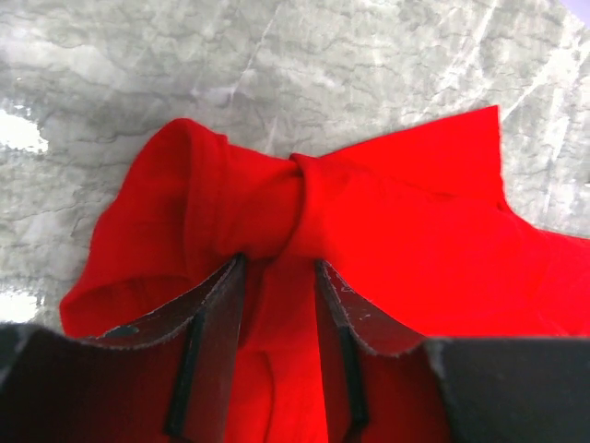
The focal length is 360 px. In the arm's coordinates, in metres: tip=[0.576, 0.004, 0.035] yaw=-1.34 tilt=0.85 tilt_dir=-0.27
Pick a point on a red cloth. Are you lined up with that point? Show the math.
Red cloth: pixel (404, 209)
Spot straight below the gripper: (279, 266)
Offset right in the picture ≈ 0.063 m
Offset up in the picture ≈ 0.021 m
Picture right, in the arm's axes = (cos(yaw), sin(yaw)) = (cos(-1.34), sin(-1.34)) = (0.229, -0.973)
Picture up, in the arm's axes = (-sin(yaw), cos(yaw)) = (0.973, 0.229)
Move = offset right * picture right + offset up * picture up = 0.063 * (0.229, -0.973) + 0.021 * (0.973, 0.229) = (0.035, -0.056) m
Target = tip + move = (0.576, 0.004) + (0.035, -0.056) = (0.611, -0.052) m
Distance to move = sqrt(0.035^2 + (-0.056)^2) = 0.066 m
Lined up (within 0.02 m)? 0.066 >= 0.02, so no
